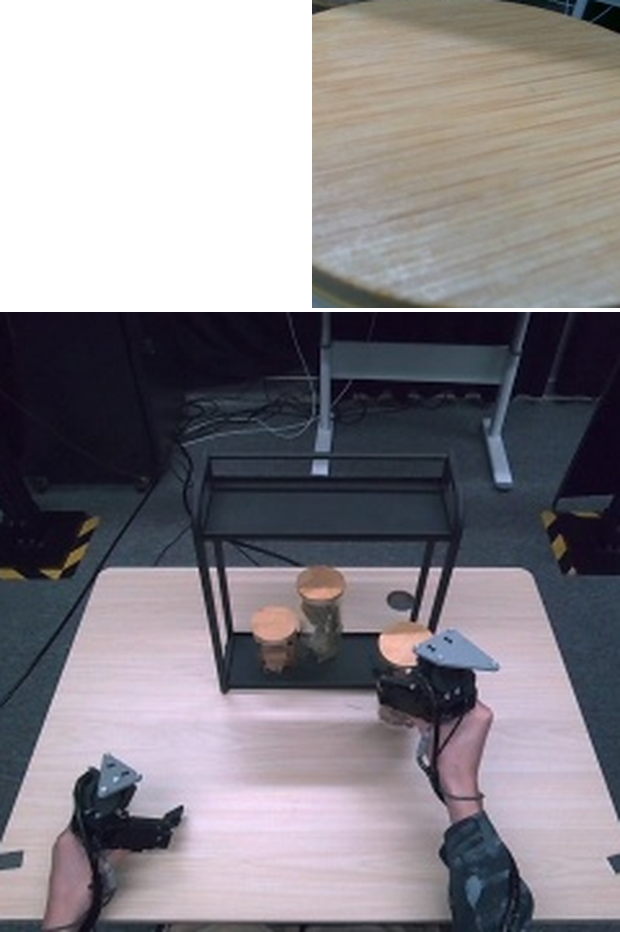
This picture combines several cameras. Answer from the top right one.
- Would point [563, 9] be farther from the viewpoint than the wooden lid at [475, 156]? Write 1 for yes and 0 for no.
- 1
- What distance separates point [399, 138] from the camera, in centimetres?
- 6.5 centimetres
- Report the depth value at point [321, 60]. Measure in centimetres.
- 7.8 centimetres
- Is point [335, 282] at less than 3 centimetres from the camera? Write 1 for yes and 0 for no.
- 0
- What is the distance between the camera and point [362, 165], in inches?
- 2.4 inches
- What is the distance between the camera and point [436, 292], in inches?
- 1.9 inches
